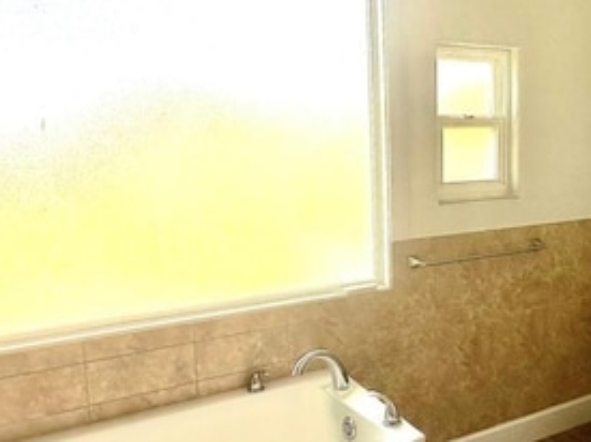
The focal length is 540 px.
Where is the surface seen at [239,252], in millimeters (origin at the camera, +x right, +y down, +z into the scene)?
(-173, 107, 1946)

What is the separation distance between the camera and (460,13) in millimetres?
2047

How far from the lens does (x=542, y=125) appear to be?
2.24 m

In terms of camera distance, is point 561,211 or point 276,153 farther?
point 561,211

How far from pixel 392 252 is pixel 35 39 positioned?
4.34 feet

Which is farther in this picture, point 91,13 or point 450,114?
point 450,114

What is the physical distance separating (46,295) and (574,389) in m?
2.27

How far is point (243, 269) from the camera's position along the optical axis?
6.41 feet

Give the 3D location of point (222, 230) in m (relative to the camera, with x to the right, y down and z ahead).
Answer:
(-0.23, 0.03, 1.92)

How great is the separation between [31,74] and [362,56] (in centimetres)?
106

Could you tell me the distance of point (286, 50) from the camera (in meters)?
1.94

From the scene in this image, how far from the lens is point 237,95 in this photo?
1.90 m

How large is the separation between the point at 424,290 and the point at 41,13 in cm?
157

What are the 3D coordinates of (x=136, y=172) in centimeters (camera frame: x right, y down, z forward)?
(-48, -15, 181)

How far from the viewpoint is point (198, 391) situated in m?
1.87

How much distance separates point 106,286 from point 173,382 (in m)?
0.38

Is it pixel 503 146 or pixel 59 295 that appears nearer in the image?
pixel 59 295

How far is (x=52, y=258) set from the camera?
1741mm

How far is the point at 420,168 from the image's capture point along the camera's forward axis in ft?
6.70

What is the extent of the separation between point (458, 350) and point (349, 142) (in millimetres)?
973

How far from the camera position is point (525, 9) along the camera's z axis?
2.15 metres
